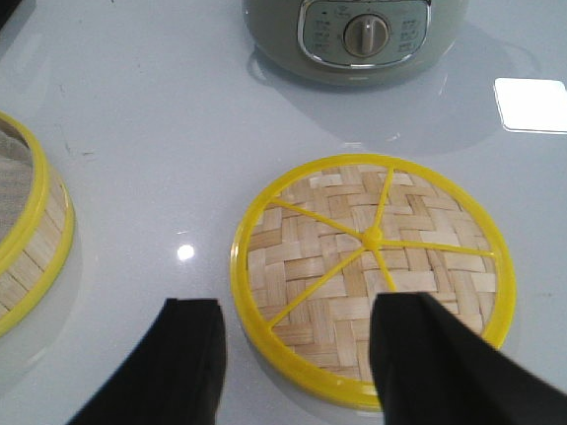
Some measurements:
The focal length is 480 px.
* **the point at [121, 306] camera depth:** 39 cm
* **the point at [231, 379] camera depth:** 36 cm
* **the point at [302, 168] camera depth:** 45 cm
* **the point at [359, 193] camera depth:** 41 cm
